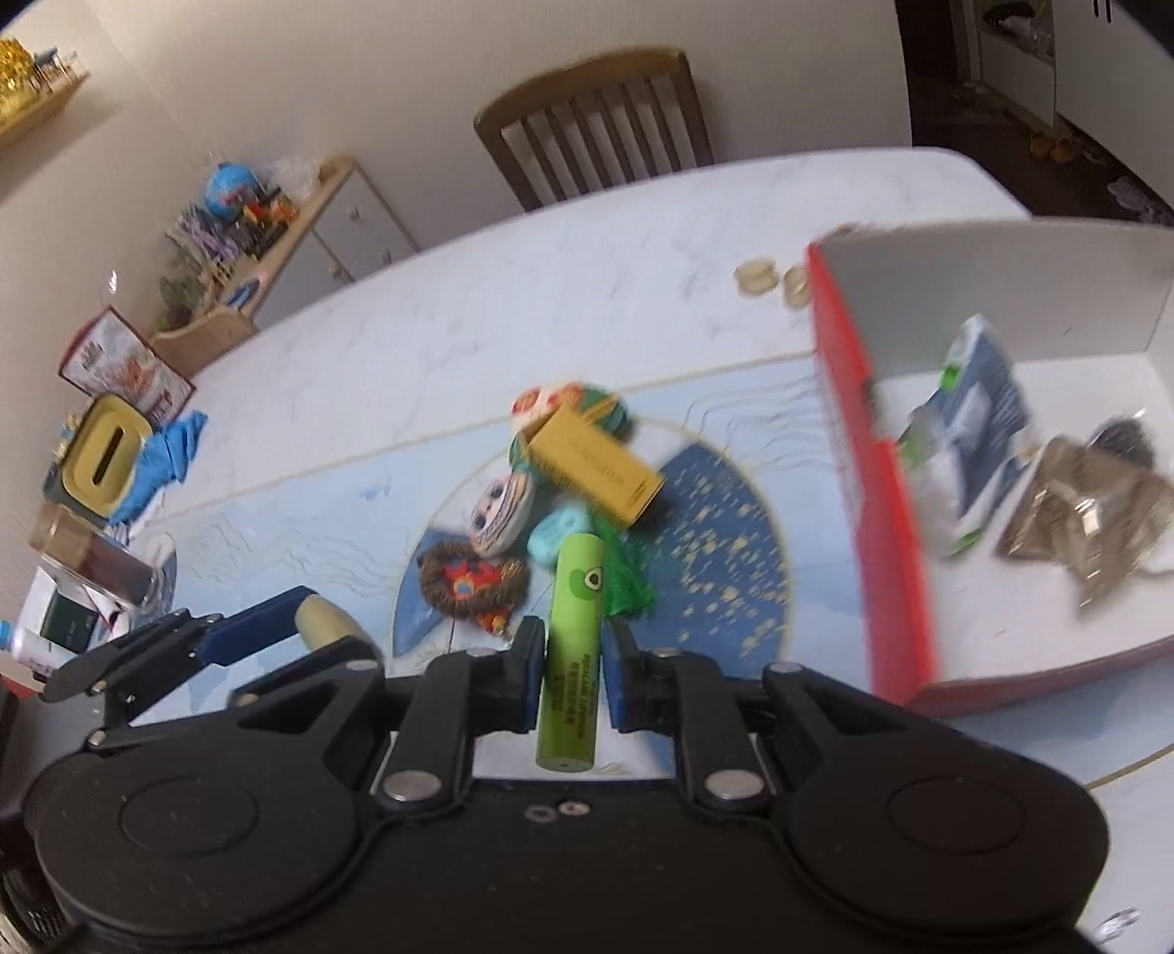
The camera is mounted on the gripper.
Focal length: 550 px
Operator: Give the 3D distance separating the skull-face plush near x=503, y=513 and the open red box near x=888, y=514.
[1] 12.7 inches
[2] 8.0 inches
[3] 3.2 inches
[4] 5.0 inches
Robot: [2] 8.0 inches
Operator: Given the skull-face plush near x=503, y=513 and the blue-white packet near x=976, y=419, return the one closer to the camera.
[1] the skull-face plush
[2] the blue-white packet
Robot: [2] the blue-white packet
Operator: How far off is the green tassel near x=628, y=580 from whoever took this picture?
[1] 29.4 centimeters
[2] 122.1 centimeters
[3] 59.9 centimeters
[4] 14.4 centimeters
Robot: [1] 29.4 centimeters
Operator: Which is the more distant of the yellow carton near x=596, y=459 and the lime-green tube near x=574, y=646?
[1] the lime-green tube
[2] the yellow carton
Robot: [2] the yellow carton
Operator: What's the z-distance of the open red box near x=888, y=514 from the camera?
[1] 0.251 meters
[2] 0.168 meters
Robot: [2] 0.168 meters
